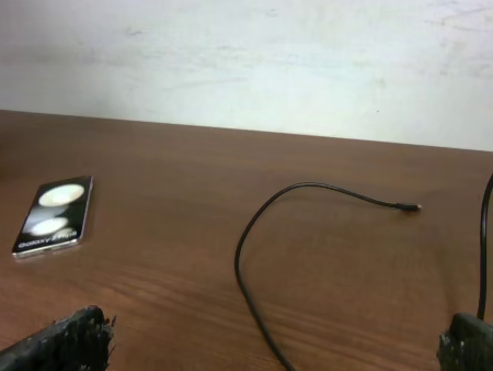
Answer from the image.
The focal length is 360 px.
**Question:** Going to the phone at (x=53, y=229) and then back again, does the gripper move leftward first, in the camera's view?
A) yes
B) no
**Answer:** A)

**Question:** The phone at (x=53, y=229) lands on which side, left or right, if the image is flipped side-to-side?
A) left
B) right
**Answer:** B)

